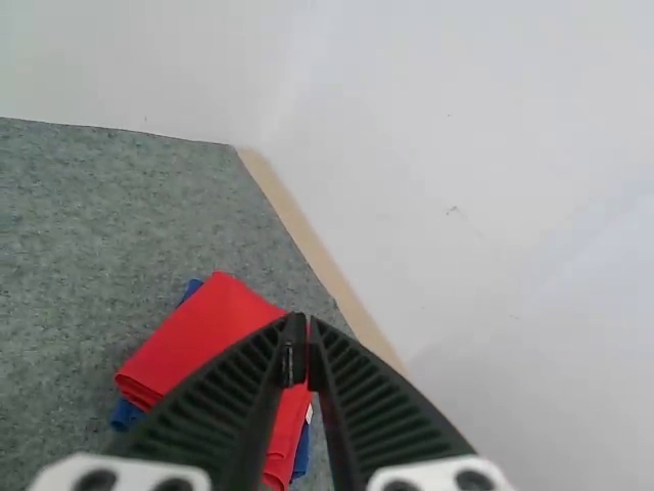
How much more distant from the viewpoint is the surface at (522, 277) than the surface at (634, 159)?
7.9 cm.
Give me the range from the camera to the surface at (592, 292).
It's about 45.4 cm away.
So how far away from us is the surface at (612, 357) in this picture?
That's 44.8 cm.
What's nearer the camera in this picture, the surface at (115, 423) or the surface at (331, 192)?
The surface at (115, 423) is closer to the camera.
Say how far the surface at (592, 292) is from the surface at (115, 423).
Roughly 43.9 cm.
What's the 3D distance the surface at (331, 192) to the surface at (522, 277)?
29.1 cm
